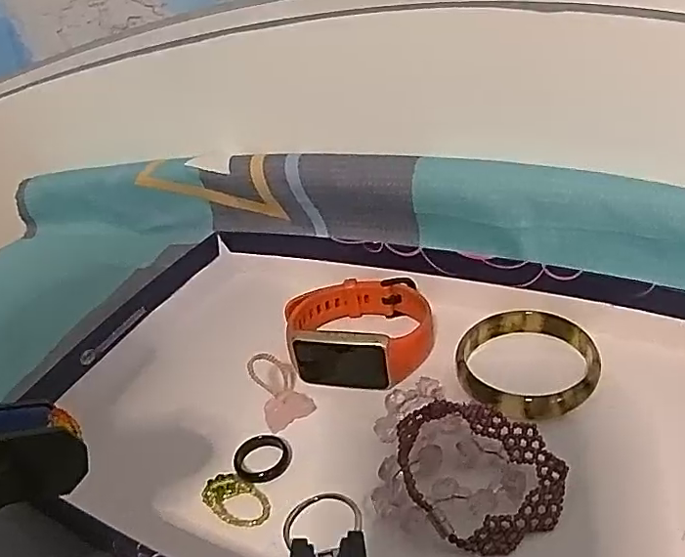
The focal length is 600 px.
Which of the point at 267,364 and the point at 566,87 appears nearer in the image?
the point at 267,364

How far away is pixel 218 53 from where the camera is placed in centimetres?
39.9

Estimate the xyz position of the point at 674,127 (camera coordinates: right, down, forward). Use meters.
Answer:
(0.173, -0.088, 0.277)

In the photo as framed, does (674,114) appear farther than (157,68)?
No

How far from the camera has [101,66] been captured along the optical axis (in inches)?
18.05

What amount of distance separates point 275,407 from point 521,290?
0.123m

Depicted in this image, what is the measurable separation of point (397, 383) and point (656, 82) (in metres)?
0.207

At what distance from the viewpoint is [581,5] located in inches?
10.72

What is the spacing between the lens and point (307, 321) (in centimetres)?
28.8

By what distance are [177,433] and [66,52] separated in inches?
15.33

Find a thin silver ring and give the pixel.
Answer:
(323, 510)

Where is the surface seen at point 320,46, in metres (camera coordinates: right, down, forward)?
(-0.013, -0.148, 0.361)

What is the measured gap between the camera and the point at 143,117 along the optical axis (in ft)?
1.529

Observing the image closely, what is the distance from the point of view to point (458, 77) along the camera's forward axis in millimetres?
329

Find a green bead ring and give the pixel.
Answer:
[235, 505]

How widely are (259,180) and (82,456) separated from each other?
0.295m

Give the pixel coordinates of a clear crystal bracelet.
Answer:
(446, 476)

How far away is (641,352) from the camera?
9.45 inches

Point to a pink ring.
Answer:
(279, 393)

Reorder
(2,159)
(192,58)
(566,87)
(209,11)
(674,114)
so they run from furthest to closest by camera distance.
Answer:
(2,159), (192,58), (209,11), (566,87), (674,114)

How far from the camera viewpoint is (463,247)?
13.95 inches
